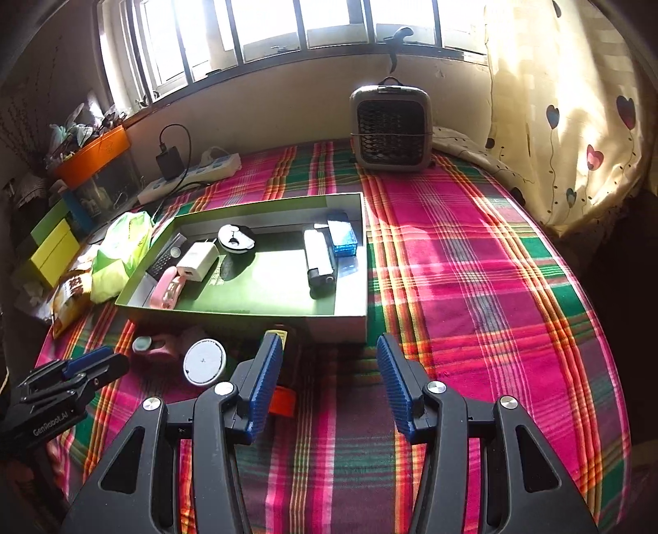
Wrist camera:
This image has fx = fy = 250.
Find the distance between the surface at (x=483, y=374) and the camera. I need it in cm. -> 14.1
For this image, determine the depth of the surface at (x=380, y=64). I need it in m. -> 0.363
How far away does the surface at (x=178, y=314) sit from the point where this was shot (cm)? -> 17.2
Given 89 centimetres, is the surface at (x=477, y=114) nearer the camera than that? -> yep
